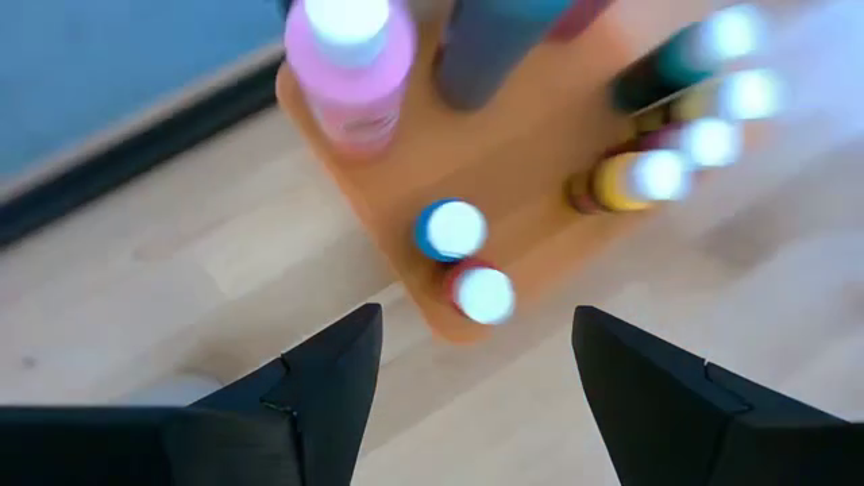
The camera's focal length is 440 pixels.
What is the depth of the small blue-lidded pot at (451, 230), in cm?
21.7
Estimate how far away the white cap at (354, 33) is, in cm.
14.7
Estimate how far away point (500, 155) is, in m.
0.317
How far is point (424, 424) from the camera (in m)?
0.312
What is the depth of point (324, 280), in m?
0.301
